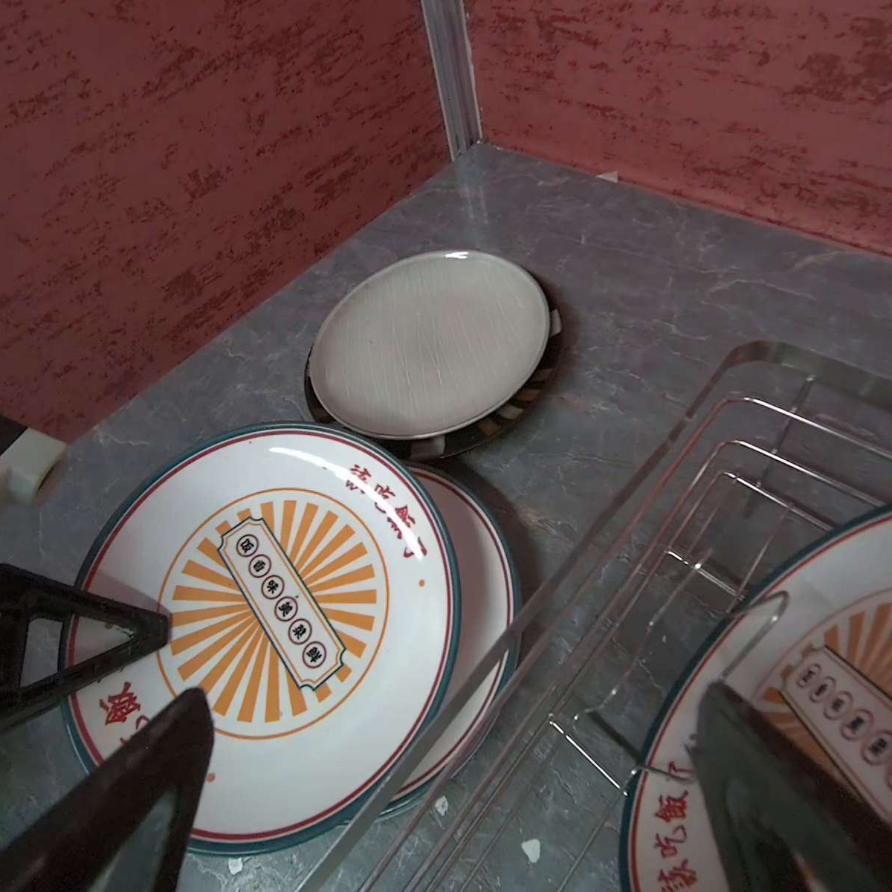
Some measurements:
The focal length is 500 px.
Do you know how far the fingertips are from the dark-rimmed plate at (484, 434)? Round it.
~27 cm.
